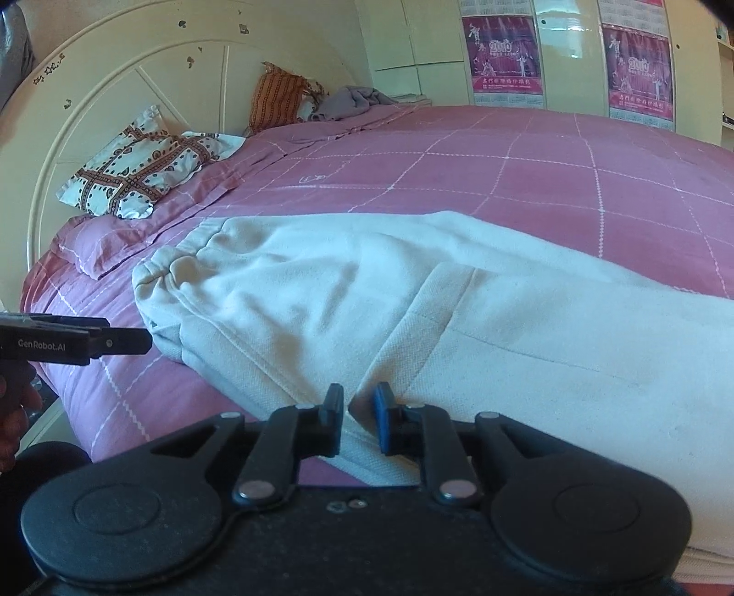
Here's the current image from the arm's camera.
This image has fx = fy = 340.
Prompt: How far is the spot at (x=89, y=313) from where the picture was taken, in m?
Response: about 0.369 m

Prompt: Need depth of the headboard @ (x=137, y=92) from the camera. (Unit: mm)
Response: about 685 mm

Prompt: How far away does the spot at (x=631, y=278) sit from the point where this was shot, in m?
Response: about 0.209 m

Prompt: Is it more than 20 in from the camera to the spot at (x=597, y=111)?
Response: yes

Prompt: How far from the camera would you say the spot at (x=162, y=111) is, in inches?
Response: about 30.7 in

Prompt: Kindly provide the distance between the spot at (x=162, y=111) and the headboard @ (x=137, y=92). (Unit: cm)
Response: about 11.4 cm

